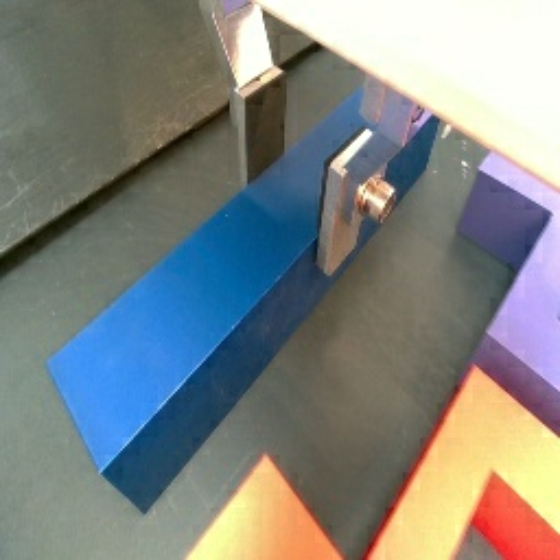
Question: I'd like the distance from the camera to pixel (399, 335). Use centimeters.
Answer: 15.1

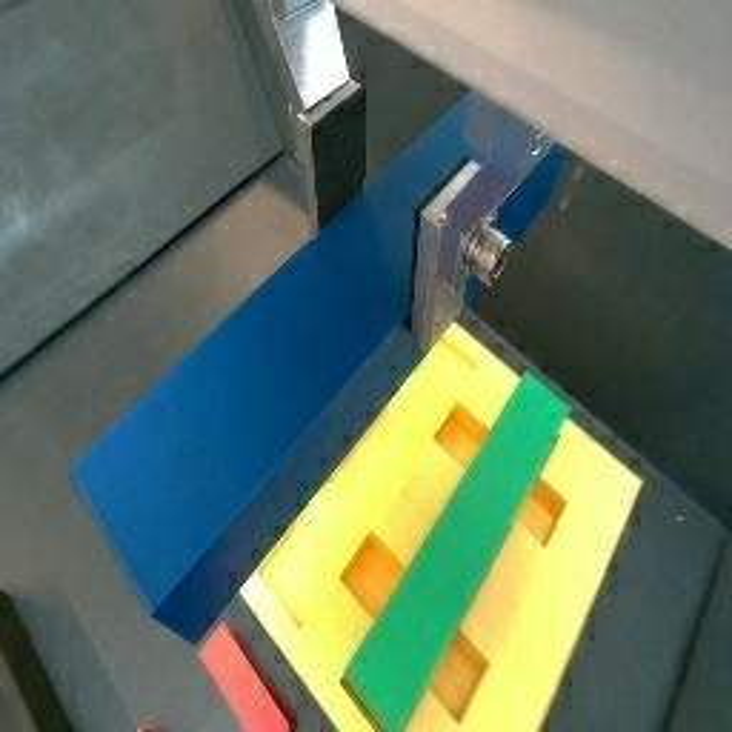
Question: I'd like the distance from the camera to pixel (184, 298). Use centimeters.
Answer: 45.5

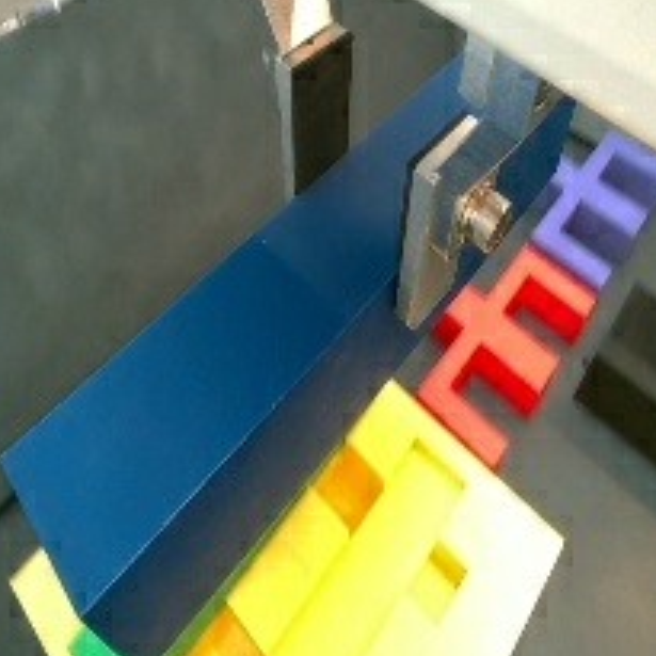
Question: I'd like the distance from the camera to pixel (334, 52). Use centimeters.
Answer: 15.1

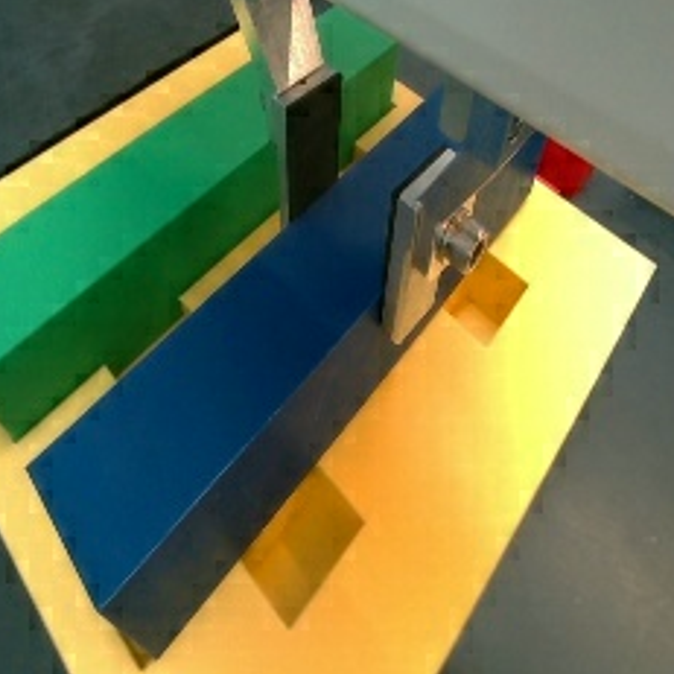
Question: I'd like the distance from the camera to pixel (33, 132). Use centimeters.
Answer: 27.8

